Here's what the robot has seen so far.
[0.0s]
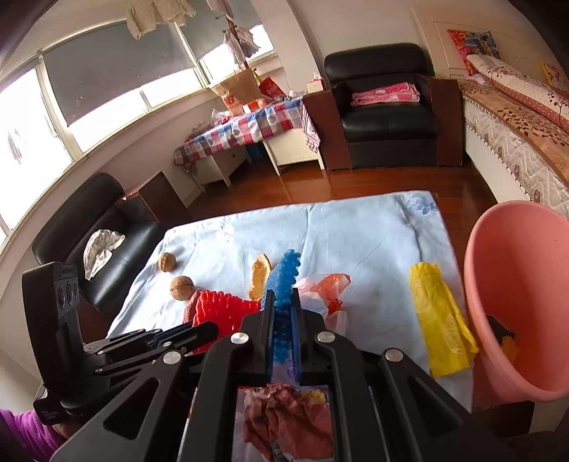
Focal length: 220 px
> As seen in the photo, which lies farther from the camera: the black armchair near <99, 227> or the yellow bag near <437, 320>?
The black armchair
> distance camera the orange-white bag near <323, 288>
190 millimeters
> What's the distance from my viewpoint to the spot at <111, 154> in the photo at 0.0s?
1193 millimeters
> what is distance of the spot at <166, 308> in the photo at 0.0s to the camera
290 millimeters
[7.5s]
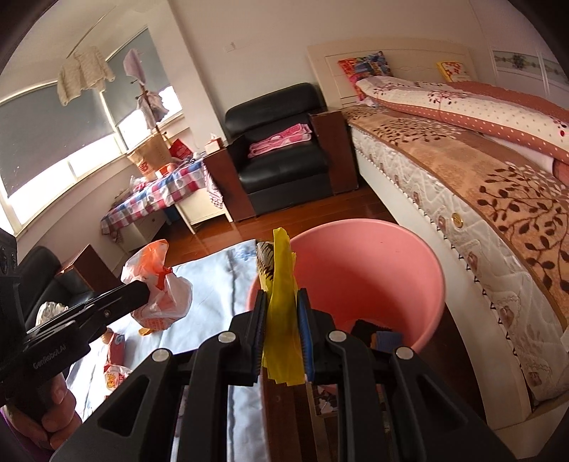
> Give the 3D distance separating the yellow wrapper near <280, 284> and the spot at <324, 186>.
1318 millimeters
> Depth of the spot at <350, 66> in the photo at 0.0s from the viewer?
1154 millimeters
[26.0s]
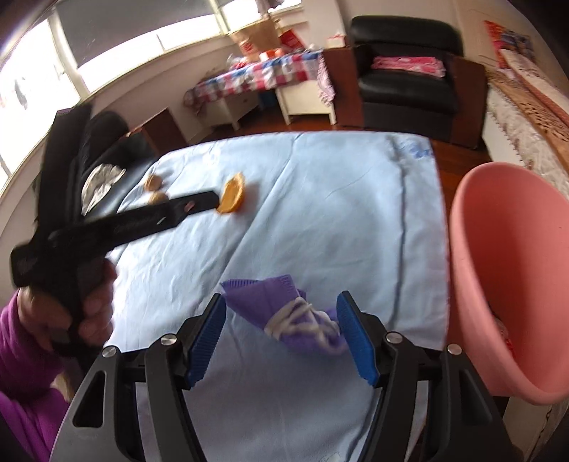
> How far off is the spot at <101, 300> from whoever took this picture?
111 millimeters
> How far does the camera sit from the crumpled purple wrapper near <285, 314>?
112 millimeters
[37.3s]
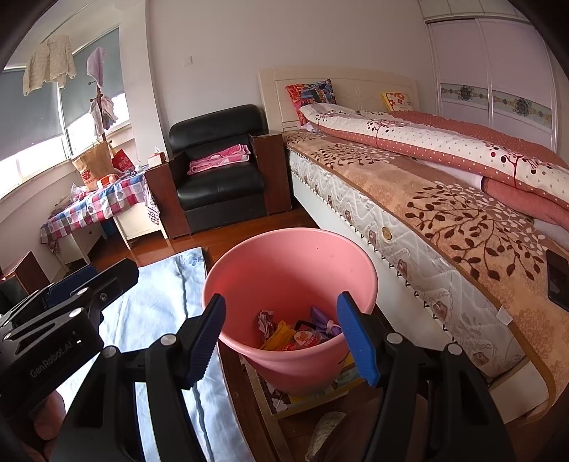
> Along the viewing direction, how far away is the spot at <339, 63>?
1536 millimeters
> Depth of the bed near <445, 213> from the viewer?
369 millimeters
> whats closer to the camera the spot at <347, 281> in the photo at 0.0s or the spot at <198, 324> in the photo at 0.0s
The spot at <198, 324> in the photo at 0.0s
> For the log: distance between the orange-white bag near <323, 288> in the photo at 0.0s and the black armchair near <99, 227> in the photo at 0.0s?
1418 millimeters
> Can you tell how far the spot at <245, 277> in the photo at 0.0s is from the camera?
278 millimeters
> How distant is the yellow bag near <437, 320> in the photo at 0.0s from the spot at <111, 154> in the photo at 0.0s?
1925 millimeters
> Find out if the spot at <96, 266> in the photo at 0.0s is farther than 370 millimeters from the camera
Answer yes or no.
Yes
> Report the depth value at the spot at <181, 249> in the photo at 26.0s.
226 millimeters
